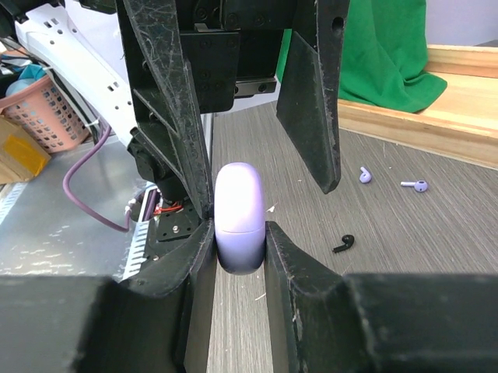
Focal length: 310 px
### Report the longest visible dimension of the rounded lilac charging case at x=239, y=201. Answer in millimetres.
46

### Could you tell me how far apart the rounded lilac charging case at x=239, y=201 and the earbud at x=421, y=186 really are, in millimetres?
371

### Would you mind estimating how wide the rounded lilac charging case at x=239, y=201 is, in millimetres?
19

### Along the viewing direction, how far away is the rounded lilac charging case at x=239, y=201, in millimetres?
119

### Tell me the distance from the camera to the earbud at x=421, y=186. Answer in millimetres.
404

